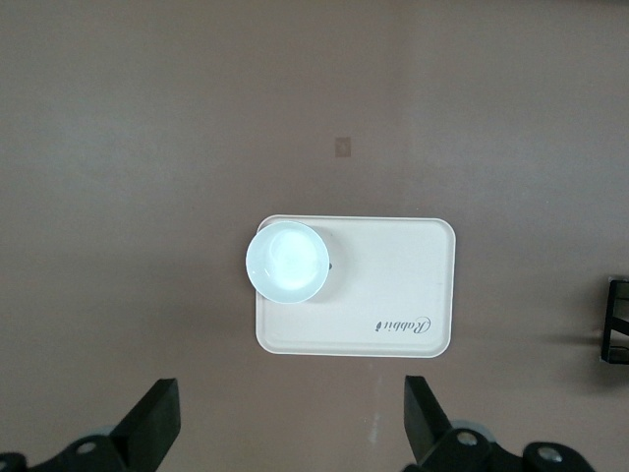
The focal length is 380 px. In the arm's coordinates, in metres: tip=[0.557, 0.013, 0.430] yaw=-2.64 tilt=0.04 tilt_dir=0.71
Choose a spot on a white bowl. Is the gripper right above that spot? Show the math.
White bowl: at (287, 253)
Going straight down, the gripper lands at: (321, 256)
Offset right in the image ≈ -0.053 m
Offset up in the image ≈ 0.003 m
Image right, in the arm's axes = (cos(yaw), sin(yaw)) = (cos(-2.64), sin(-2.64)) = (-0.877, -0.481)
Image up, in the arm's axes = (-sin(yaw), cos(yaw)) = (0.481, -0.877)
Move = offset right × image right + offset up × image up = -0.053 × (-0.877, -0.481) + 0.003 × (0.481, -0.877) = (0.048, 0.023) m
Goal = tip + move = (0.557, 0.013) + (0.048, 0.023) = (0.605, 0.036) m
Length of the move = √(0.048² + 0.023²) = 0.053 m
Lined up (within 0.02 m)? 0.053 ≥ 0.02, so no
